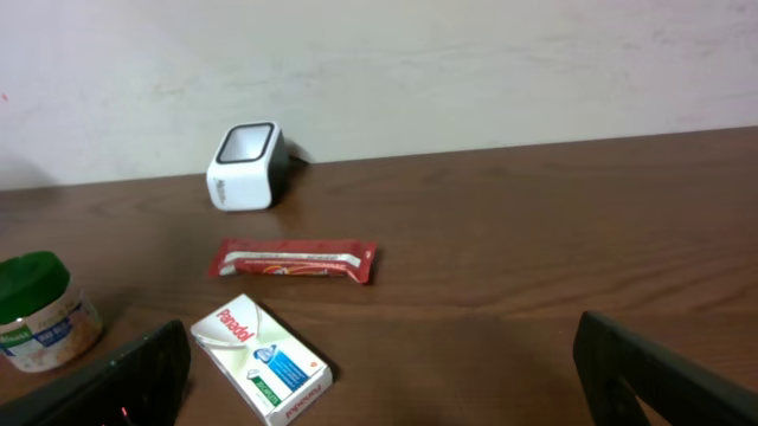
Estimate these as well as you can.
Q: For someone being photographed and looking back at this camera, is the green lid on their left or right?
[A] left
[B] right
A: [B] right
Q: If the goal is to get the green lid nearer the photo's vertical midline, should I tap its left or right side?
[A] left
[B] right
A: [A] left
